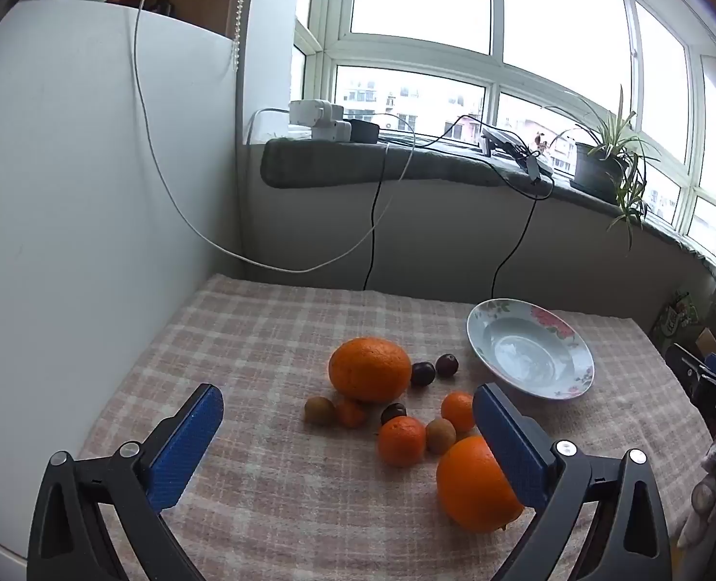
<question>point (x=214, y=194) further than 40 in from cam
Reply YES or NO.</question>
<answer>NO</answer>
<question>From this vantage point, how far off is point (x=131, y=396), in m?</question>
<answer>0.222 m</answer>
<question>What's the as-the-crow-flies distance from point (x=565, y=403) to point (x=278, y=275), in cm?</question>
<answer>52.9 cm</answer>
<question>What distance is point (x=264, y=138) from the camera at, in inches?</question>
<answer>19.1 in</answer>
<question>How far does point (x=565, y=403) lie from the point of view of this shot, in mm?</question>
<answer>262 mm</answer>
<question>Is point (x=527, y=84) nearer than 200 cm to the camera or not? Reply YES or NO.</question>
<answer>YES</answer>
